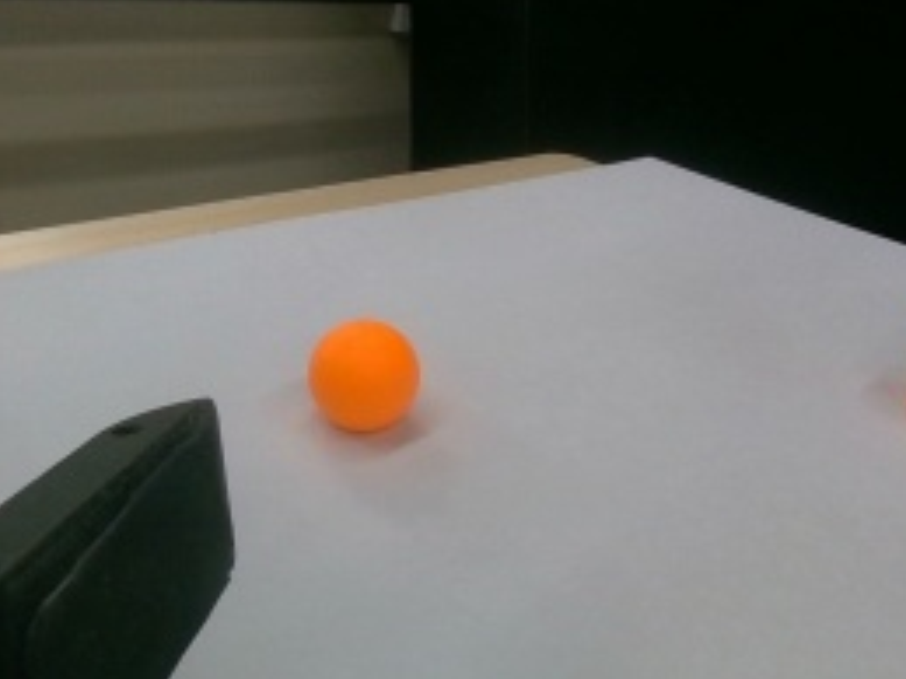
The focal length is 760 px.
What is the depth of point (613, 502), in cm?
26.2
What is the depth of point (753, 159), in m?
1.011
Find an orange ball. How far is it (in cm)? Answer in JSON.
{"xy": [365, 362], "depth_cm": 26.3}
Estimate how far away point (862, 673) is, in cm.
21.0
